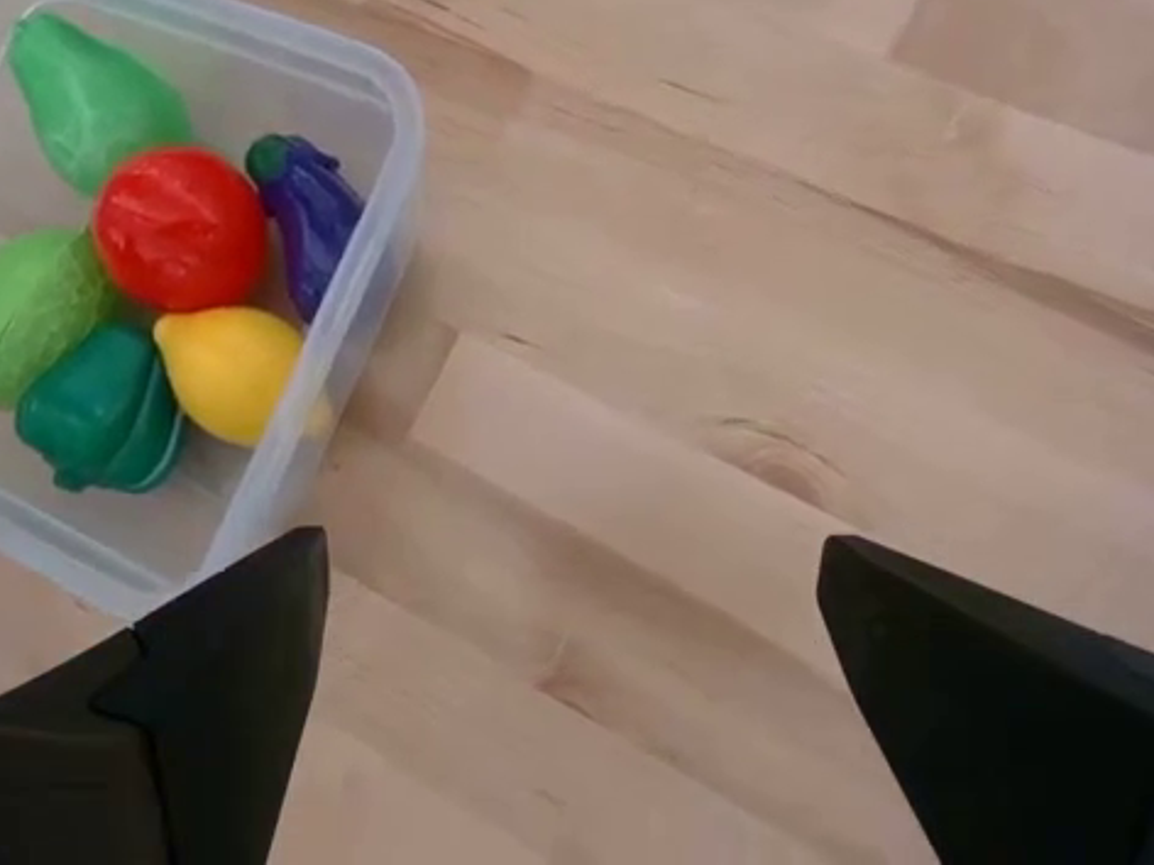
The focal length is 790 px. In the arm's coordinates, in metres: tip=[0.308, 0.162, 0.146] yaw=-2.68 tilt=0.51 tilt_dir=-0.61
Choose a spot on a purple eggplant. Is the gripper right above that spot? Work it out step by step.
Purple eggplant: at (311, 201)
Where the gripper would land: (647, 523)
Offset right in the picture ≈ -0.103 m
Offset up in the picture ≈ 0.104 m
Picture right, in the arm's axes = (cos(yaw), sin(yaw)) = (cos(-2.68), sin(-2.68)) = (-0.895, -0.445)
Picture up, in the arm's axes = (-sin(yaw), cos(yaw)) = (0.445, -0.895)
Move = offset right * picture right + offset up * picture up = -0.103 * (-0.895, -0.445) + 0.104 * (0.445, -0.895) = (0.138, -0.047) m
Target = tip + move = (0.308, 0.162) + (0.138, -0.047) = (0.446, 0.115) m
Distance to move = sqrt(0.138^2 + (-0.047)^2) = 0.146 m
Lined up (within 0.02 m)? 0.146 >= 0.02, so no
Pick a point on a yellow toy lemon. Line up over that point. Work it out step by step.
Yellow toy lemon: at (231, 348)
Where the gripper would land: (647, 523)
Offset right in the picture ≈ -0.124 m
Offset up in the picture ≈ 0.055 m
Picture right, in the arm's axes = (cos(yaw), sin(yaw)) = (cos(-2.68), sin(-2.68)) = (-0.895, -0.445)
Picture up, in the arm's axes = (-sin(yaw), cos(yaw)) = (0.445, -0.895)
Move = offset right * picture right + offset up * picture up = -0.124 * (-0.895, -0.445) + 0.055 * (0.445, -0.895) = (0.135, 0.006) m
Target = tip + move = (0.308, 0.162) + (0.135, 0.006) = (0.443, 0.168) m
Distance to move = sqrt(0.135^2 + 0.006^2) = 0.135 m
Already lined up (within 0.02 m)? 0.135 >= 0.02, so no
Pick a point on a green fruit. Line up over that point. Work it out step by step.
Green fruit: at (35, 294)
Where the gripper would land: (647, 523)
Offset right in the picture ≈ -0.191 m
Offset up in the picture ≈ 0.074 m
Picture right, in the arm's axes = (cos(yaw), sin(yaw)) = (cos(-2.68), sin(-2.68)) = (-0.895, -0.445)
Picture up, in the arm's axes = (-sin(yaw), cos(yaw)) = (0.445, -0.895)
Move = offset right * picture right + offset up * picture up = -0.191 * (-0.895, -0.445) + 0.074 * (0.445, -0.895) = (0.204, 0.019) m
Target = tip + move = (0.308, 0.162) + (0.204, 0.019) = (0.512, 0.181) m
Distance to move = sqrt(0.204^2 + 0.019^2) = 0.205 m
Already lined up (within 0.02 m)? 0.205 >= 0.02, so no
